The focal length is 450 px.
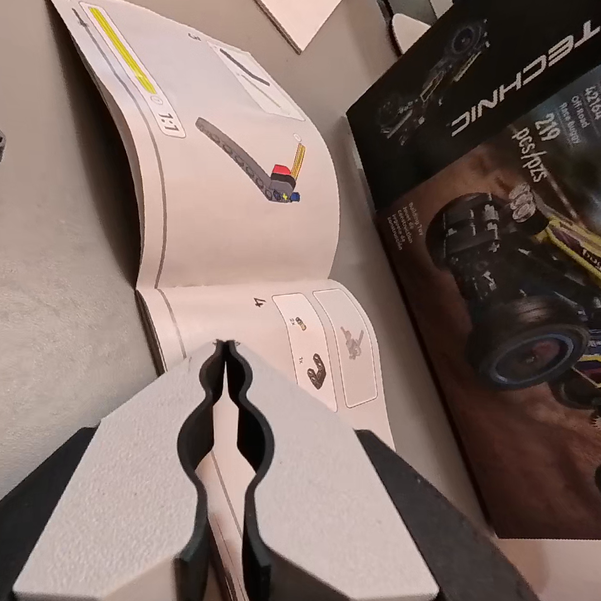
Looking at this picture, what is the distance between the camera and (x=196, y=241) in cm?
16.3

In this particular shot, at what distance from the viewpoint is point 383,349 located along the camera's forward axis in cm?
24.2

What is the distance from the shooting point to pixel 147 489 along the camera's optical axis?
0.235 feet

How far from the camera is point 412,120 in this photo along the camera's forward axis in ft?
0.88

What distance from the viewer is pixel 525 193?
0.23 m

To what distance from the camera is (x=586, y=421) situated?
0.22 meters

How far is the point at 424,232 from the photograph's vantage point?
262 millimetres

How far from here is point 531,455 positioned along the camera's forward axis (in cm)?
22.9

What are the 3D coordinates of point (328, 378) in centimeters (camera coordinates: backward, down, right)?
(-19.1, 3.6, 1.0)

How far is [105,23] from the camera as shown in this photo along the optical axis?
184 mm
